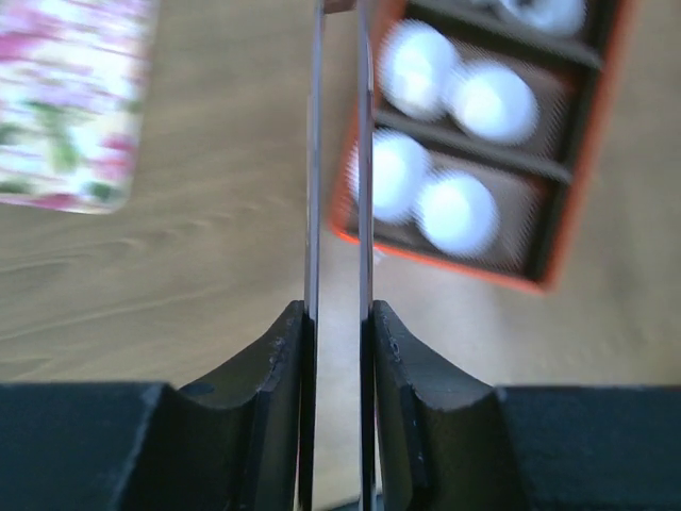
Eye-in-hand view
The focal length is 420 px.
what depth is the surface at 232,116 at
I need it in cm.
37.7
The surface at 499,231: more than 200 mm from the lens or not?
yes
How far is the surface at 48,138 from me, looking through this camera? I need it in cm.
35.7
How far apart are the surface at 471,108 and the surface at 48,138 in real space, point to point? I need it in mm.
370
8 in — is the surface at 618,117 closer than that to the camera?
no
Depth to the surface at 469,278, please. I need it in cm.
41.0
